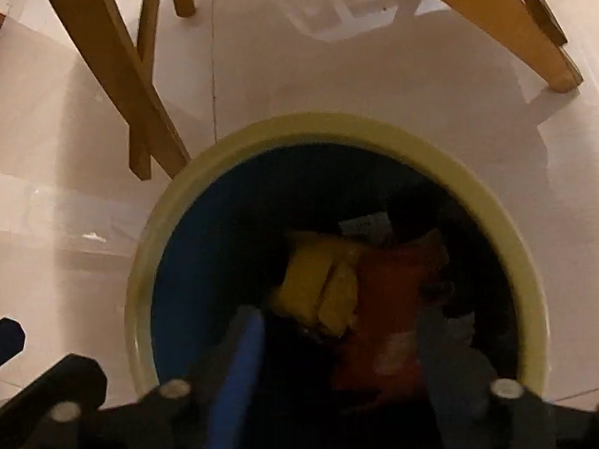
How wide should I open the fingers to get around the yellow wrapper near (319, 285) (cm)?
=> 5.9
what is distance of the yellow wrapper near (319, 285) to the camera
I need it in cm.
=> 29.1
